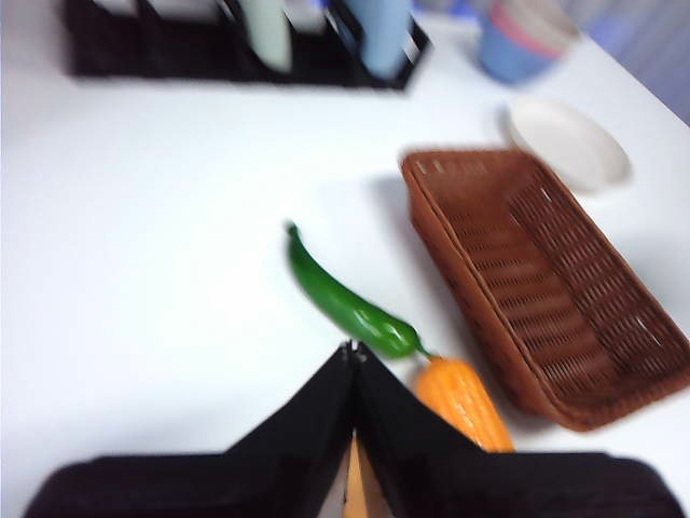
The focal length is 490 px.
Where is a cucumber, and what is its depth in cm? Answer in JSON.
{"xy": [346, 296], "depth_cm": 39.0}
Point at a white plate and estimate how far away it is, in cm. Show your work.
Pixel: (570, 139)
Endpoints: (511, 101), (619, 182)
Apparent size = √((619 − 511)² + (182 − 101)²) = 135 px
Physical size ≈ 18.7 cm
Distance from the camera = focal length × physical size ÷ apparent size = 490 × 18.7 ÷ 135 = 67.9 cm
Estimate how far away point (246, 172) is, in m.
0.473
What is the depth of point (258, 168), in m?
0.482
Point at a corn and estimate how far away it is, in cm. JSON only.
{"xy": [464, 398], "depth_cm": 33.3}
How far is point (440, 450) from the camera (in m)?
0.078
